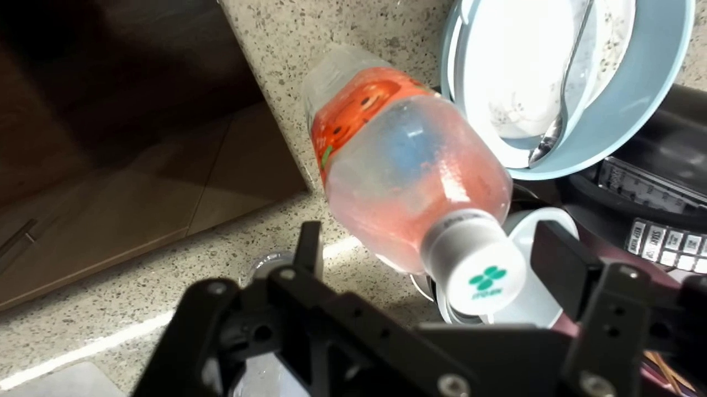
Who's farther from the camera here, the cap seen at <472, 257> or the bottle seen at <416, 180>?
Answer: The bottle
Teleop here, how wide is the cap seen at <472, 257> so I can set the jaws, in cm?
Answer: 2.9 cm
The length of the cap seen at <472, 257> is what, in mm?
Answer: 41 mm
